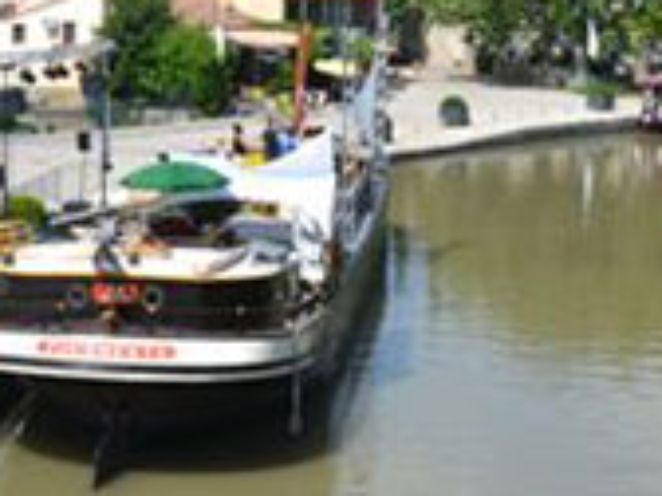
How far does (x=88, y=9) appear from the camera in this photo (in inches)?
2755

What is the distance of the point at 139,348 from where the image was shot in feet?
69.8

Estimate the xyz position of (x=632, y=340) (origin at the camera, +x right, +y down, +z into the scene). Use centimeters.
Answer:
(448, 137, 3220)

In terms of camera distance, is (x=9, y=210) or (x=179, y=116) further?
(x=179, y=116)

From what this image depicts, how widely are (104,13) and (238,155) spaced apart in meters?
25.4

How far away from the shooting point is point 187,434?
23.1m

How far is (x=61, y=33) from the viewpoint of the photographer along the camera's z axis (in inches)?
2785

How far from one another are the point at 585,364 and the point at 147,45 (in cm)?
3726

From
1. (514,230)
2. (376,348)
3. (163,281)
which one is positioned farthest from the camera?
(514,230)

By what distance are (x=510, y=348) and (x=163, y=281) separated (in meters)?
10.4

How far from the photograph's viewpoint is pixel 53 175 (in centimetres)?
4124

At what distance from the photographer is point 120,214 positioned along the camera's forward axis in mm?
30020

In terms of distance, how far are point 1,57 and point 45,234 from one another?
36.6 metres

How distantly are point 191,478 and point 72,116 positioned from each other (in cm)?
4166

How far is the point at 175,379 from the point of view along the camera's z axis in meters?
21.4

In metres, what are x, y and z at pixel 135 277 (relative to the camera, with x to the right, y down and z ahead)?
(-2.02, 0.31, 21.73)

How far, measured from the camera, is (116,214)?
30465 mm

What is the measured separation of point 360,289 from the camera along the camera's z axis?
33.8 m

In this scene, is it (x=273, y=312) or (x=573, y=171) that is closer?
(x=273, y=312)

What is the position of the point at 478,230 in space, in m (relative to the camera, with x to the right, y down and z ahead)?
(3.16, -0.39, 45.99)

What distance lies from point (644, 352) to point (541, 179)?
26.7m

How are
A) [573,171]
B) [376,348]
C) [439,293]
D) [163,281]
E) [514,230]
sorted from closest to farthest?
[163,281] → [376,348] → [439,293] → [514,230] → [573,171]

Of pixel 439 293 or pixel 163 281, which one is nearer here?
pixel 163 281
